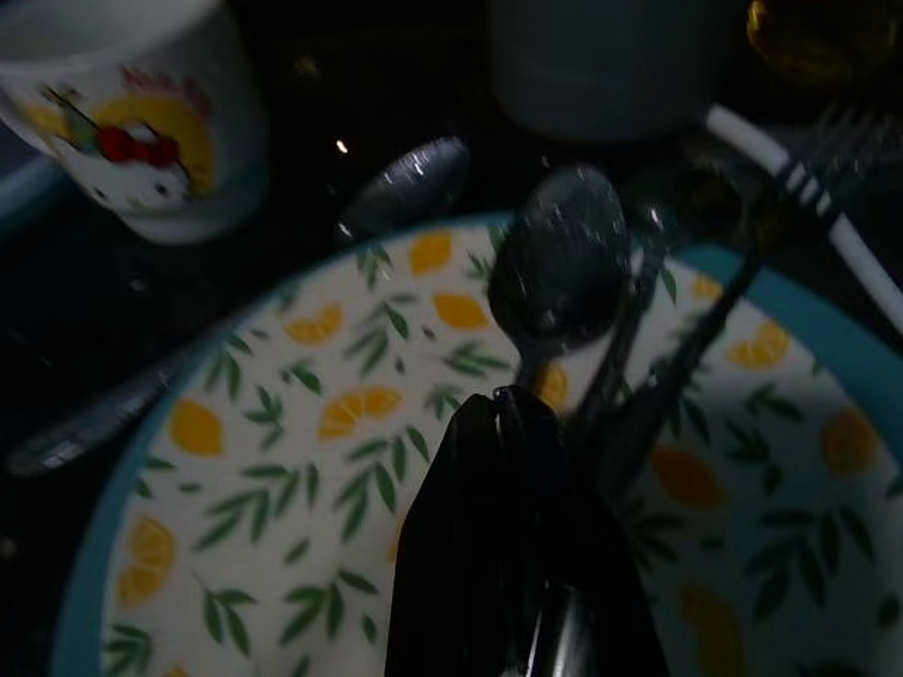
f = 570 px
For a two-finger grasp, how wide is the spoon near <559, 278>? Around 0.042 meters.
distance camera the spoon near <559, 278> Around 0.173 meters.
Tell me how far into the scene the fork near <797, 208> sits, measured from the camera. Around 0.179 meters.
